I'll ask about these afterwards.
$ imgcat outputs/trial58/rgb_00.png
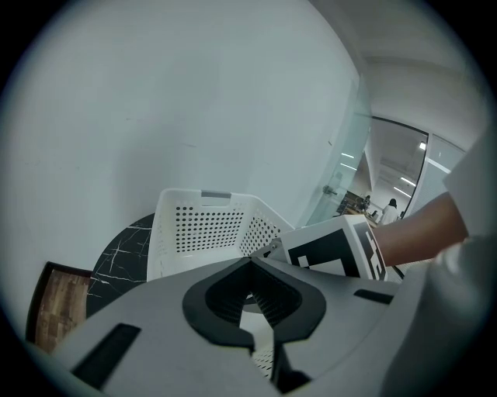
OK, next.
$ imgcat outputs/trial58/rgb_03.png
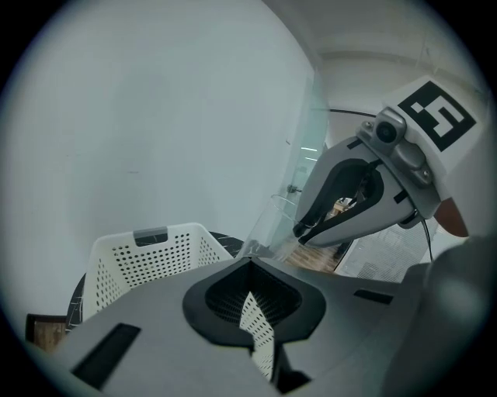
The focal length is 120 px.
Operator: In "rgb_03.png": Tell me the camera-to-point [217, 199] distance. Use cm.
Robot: 68.1 cm
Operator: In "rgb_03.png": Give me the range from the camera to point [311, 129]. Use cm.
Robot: 115.6 cm
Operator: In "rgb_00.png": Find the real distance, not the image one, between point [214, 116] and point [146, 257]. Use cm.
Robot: 58.7 cm
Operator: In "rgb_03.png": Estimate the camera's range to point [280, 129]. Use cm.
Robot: 83.6 cm
